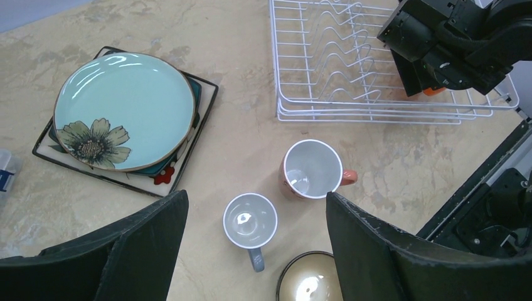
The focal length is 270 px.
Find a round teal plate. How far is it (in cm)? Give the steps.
Position in the image: (124, 110)
Opposite edges: (56, 102), (192, 121)
Span in pixels = √((192 - 56)² + (121 - 102)²) = 137 px
True span ≈ 19.6 cm
Depth = focal length × true span / span in pixels = 270 × 19.6 / 137 = 38.6 cm
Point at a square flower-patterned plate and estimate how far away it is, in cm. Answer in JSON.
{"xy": [169, 176], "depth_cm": 41.0}
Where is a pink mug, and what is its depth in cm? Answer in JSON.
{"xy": [312, 169], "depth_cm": 43.2}
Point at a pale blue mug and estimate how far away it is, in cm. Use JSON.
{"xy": [250, 219], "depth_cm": 39.1}
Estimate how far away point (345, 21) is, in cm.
59.1
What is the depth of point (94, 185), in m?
0.405
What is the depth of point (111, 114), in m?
0.412
